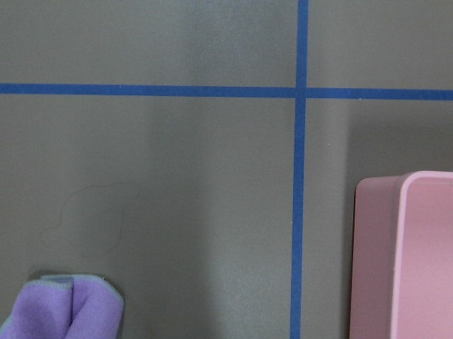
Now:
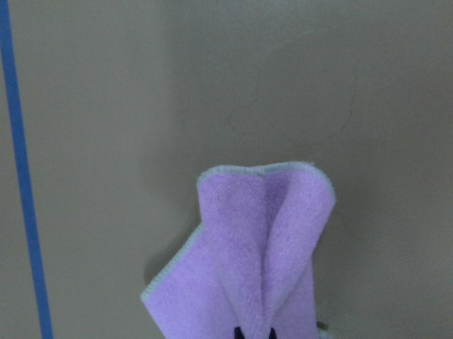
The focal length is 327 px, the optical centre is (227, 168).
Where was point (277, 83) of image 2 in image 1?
[75, 214]
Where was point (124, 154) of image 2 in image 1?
out of view
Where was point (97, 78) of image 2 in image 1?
out of view
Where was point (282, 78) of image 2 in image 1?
[77, 210]
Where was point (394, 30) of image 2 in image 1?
[147, 189]
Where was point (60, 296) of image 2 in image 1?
out of view
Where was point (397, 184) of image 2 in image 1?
[148, 286]
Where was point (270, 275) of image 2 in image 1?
out of view
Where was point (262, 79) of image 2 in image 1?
[65, 210]
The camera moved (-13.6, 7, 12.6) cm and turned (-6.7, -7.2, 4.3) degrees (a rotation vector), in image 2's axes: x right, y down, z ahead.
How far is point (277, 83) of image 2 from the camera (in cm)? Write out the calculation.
Match in image 1: (75, 214)
Lens distortion: small
With the camera's turn undone = (75, 214) rotated by (6.7, 7.2, -4.3) degrees = (126, 183)
Parallax in x = 126 - 277 = -151 px
Pixels from centre = 126 - 227 = -101 px
Depth = (focal length * move right - pixels from centre * move ahead) / parallax = (327 * (-13.6) - (-101) * 12.6) / (-151) = (-4447.2 - (-1272.6)) / (-151) = -3174.6 / (-151) = 21.0 cm
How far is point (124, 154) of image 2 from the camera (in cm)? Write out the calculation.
Match in image 1: out of view, so can't triangulate
Estimated depth ~ 22.9 cm
